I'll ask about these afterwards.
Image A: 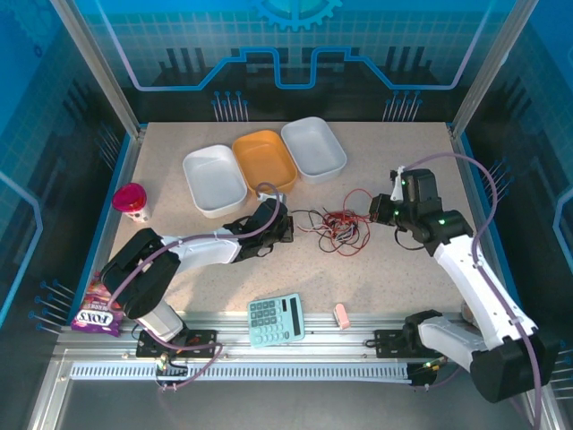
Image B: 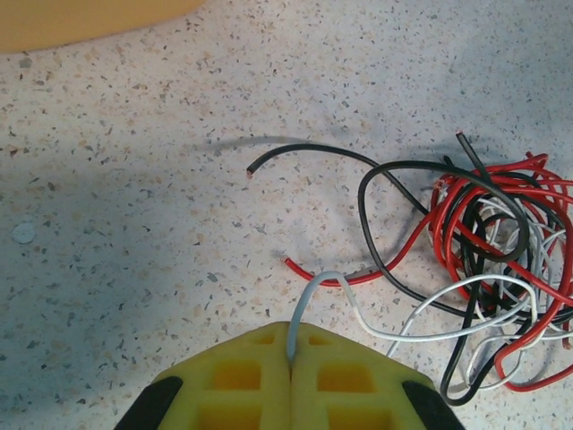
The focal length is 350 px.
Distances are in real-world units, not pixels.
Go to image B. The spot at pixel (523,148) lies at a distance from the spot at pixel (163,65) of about 0.253 meters.
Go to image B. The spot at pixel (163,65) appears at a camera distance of 0.165 meters.
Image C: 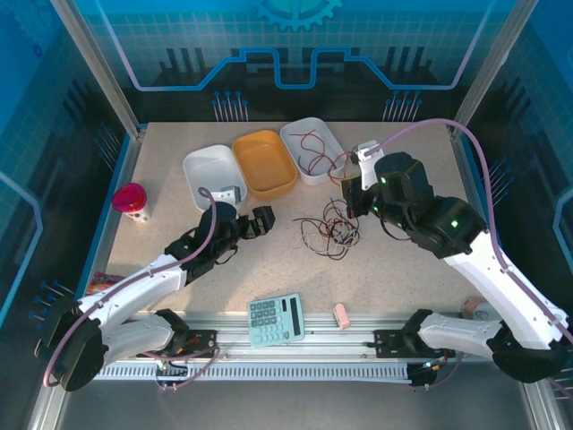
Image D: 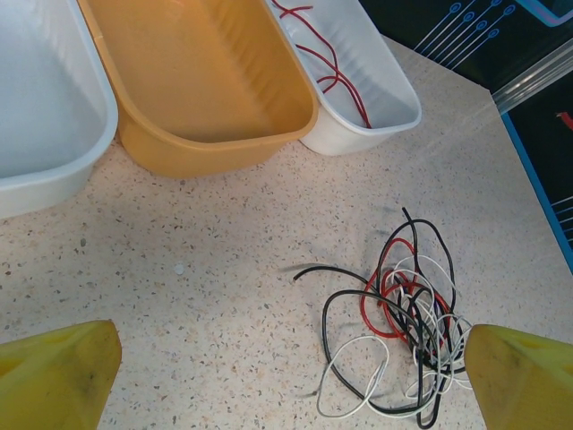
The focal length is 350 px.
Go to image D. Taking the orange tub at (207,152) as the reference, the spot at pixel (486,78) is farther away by 0.490 meters.
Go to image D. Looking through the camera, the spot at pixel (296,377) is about 0.259 meters away.
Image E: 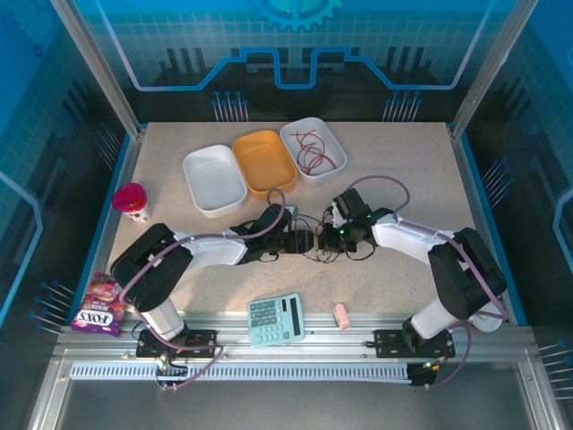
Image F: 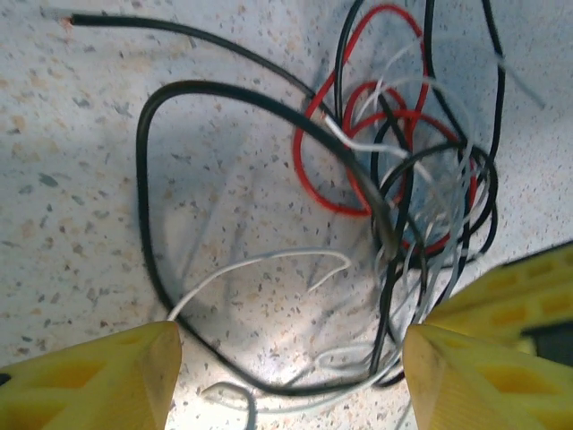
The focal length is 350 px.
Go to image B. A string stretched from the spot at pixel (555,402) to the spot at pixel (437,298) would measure 0.103 meters.
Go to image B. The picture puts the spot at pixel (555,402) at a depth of 0.209 meters.
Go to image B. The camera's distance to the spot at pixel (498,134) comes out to 0.248 meters.
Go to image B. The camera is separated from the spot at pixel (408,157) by 0.210 meters.
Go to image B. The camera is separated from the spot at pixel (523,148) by 0.256 meters.
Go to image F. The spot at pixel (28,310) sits 0.096 meters from the camera.
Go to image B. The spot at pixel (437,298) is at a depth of 0.194 meters.
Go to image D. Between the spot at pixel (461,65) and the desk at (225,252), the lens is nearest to the desk at (225,252).
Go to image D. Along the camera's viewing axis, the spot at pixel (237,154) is 0.252 meters out.
